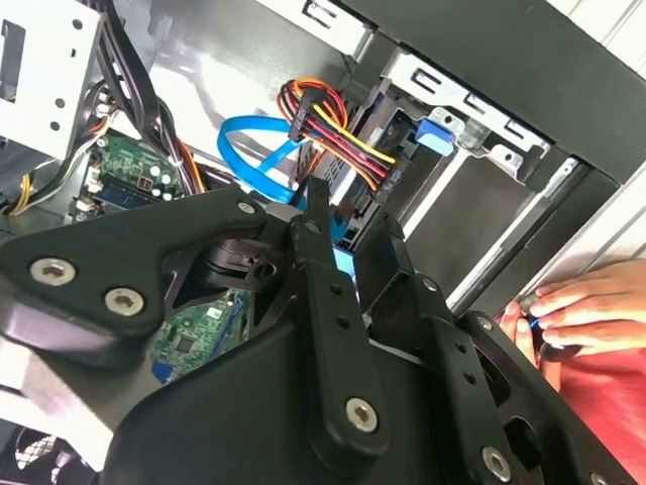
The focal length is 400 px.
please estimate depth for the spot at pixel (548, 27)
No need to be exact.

Approx. 14 centimetres.

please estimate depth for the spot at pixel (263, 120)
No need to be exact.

Approx. 20 centimetres.

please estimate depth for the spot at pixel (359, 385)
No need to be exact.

Approx. 7 centimetres.

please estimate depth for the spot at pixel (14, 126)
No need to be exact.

Approx. 16 centimetres.

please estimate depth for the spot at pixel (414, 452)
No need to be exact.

Approx. 7 centimetres.

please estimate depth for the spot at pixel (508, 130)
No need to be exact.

Approx. 17 centimetres.

